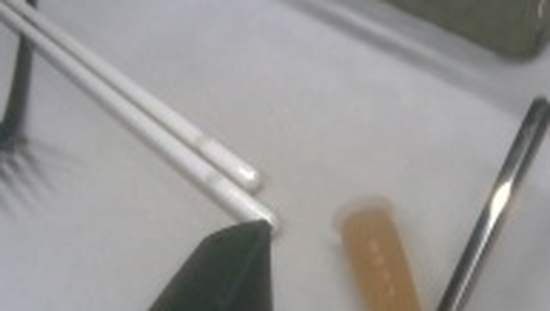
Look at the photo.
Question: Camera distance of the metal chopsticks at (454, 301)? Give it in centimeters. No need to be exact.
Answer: Close to 19 centimetres.

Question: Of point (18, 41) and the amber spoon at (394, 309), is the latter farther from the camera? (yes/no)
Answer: no

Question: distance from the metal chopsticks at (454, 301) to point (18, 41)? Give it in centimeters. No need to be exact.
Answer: Around 25 centimetres.

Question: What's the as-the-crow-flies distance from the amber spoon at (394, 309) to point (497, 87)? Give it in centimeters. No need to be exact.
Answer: Roughly 11 centimetres in a straight line.

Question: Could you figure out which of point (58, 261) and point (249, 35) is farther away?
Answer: My answer is point (249, 35).

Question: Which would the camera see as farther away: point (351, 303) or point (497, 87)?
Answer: Point (497, 87) lies farther out.

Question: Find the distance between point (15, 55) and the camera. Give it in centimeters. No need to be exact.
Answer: 32 centimetres.

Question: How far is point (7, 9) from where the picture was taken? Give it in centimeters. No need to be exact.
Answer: The depth is 35 centimetres.

